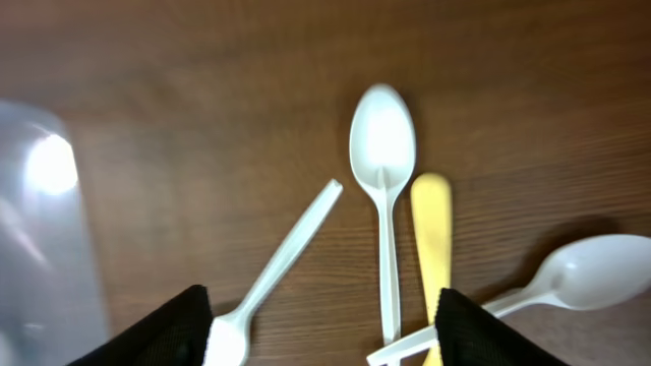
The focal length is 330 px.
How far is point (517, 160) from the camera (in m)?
0.192
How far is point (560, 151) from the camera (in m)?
0.190
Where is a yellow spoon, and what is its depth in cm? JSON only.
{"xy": [430, 187], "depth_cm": 19.1}
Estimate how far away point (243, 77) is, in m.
0.208
